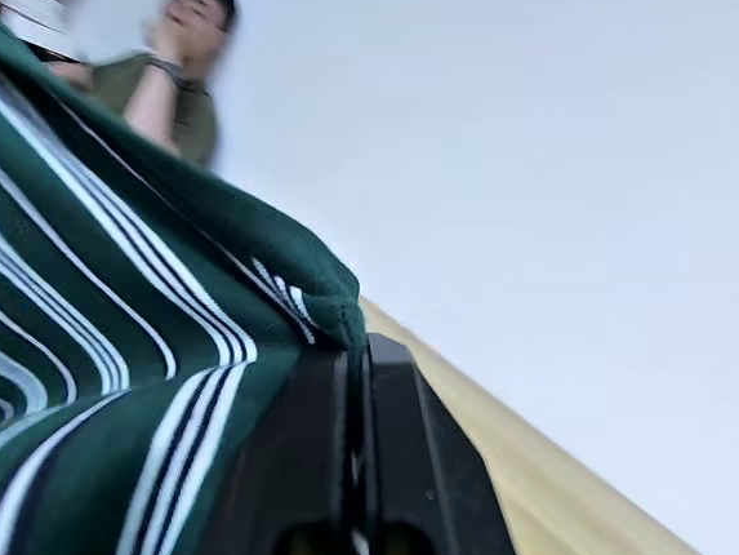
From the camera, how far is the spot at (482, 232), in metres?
approximately 0.640 metres
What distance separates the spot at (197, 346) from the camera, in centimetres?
approximately 11.3 centimetres
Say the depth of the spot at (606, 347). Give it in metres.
approximately 0.555 metres
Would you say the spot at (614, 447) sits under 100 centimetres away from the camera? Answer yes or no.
yes
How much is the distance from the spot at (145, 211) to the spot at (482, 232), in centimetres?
approximately 58.9 centimetres
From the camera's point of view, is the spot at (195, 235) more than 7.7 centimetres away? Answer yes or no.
yes
